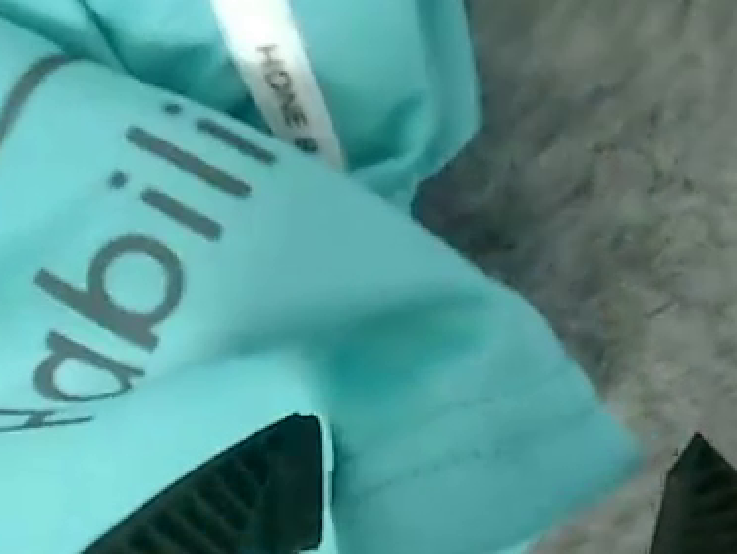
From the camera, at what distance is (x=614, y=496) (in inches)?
6.60

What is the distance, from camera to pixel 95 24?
12.9cm

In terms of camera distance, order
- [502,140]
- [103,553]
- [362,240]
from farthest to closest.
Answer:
[502,140] > [362,240] > [103,553]

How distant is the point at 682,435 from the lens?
16.3 centimetres

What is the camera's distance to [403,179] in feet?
0.448

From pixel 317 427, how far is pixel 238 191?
3.5 cm

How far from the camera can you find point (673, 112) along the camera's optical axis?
146 mm

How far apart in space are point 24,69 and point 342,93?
4.3cm

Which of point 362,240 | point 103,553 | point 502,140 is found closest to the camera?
point 103,553

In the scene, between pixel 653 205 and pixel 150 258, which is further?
pixel 653 205

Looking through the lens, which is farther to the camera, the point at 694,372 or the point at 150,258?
the point at 694,372

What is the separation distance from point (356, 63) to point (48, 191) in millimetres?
46

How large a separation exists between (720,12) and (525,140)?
0.036 metres

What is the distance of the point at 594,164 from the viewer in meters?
0.149

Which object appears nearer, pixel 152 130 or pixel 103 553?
pixel 103 553

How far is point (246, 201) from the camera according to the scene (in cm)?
12.4

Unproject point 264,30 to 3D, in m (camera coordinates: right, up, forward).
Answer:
(-0.014, 0.033, 0.121)

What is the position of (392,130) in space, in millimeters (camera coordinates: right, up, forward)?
(3, 21, 130)

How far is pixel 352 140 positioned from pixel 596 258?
0.051 meters

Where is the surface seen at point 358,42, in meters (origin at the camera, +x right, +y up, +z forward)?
(-0.001, 0.032, 0.121)

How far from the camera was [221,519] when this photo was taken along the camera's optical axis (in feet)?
0.351

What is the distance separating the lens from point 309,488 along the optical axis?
12.1 cm

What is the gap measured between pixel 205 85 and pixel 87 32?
0.018m
